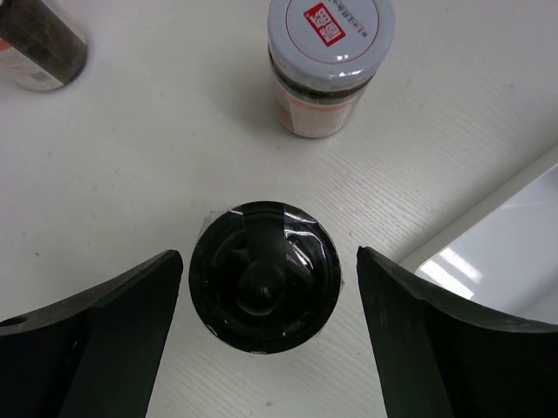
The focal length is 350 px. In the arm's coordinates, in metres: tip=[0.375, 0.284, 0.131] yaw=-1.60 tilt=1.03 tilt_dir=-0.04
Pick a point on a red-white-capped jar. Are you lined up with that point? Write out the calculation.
Red-white-capped jar: pixel (328, 43)
Going straight down, the gripper lands at: (268, 255)
Gap right in the picture ≈ 0.029 m
Gap up in the picture ≈ 0.098 m
Picture right, in the arm's axes = (cos(yaw), sin(yaw)) = (cos(-1.60), sin(-1.60)) = (-0.029, -1.000)
Picture up, in the arm's axes = (-sin(yaw), cos(yaw)) = (1.000, -0.029)
Move = gap right × picture right + gap up × picture up = 0.029 × (-0.029, -1.000) + 0.098 × (1.000, -0.029) = (0.097, -0.032) m
Goal = tip + move = (0.375, 0.284) + (0.097, -0.032) = (0.472, 0.252) m
Length of the move = √(0.097² + (-0.032)²) = 0.102 m
Lined up (within 0.02 m)? 0.102 ≥ 0.02, so no
